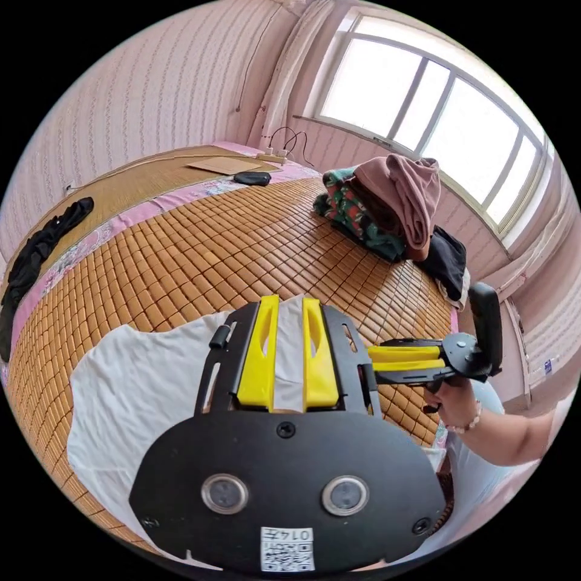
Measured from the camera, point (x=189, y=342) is 22.7 cm away.
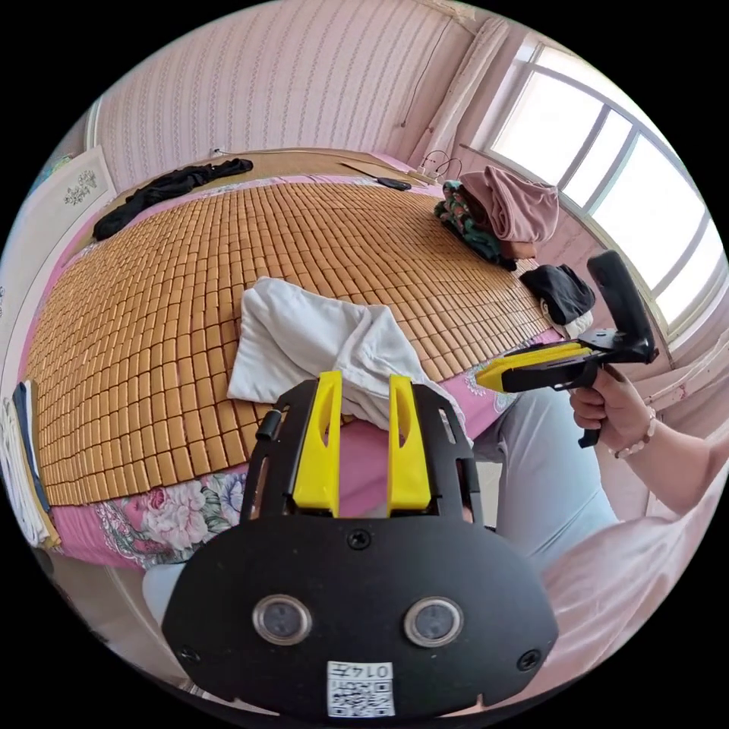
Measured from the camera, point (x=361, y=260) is 44.9 cm away.
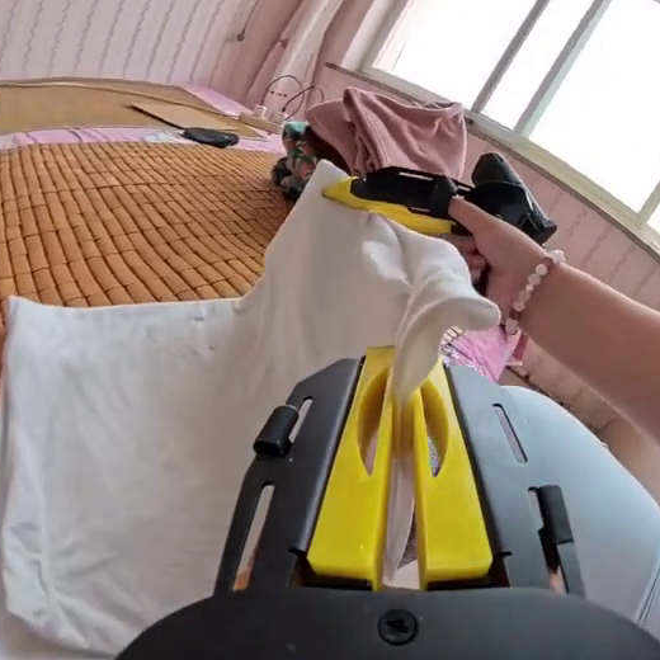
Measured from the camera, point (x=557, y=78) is 126.3 cm away.
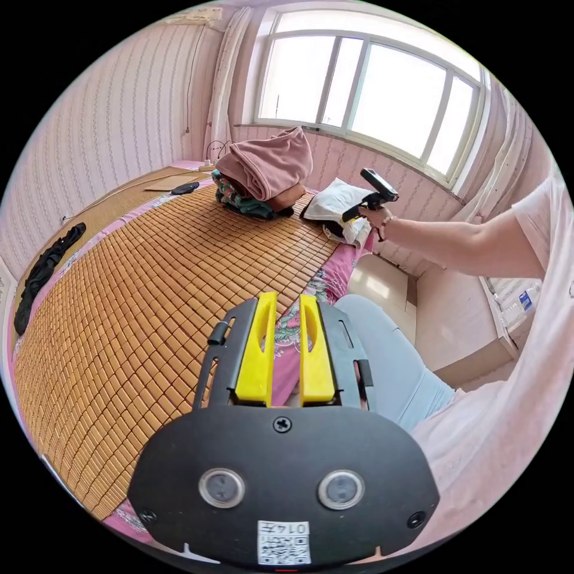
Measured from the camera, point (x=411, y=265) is 156.8 cm away.
